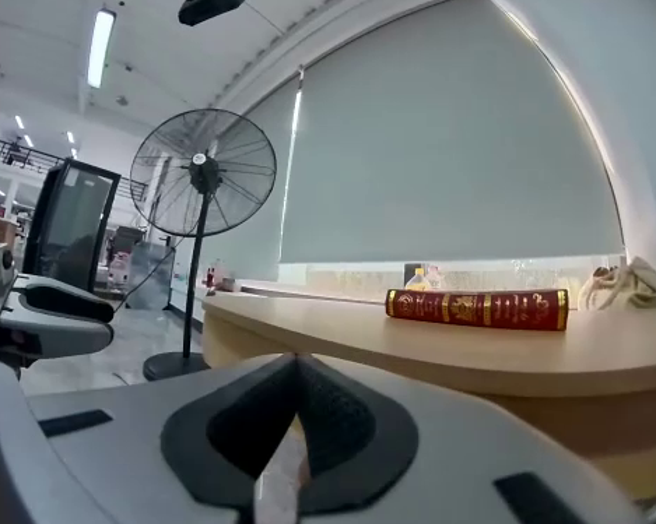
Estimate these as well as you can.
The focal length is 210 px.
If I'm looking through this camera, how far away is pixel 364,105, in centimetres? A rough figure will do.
About 114 centimetres.

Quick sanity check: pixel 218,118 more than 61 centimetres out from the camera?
Yes.

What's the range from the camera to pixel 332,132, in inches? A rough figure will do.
About 50 inches.

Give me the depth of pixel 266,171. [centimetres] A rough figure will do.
About 95 centimetres.

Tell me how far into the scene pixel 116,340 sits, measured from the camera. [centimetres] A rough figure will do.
About 90 centimetres.

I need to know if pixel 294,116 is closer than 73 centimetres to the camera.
No.

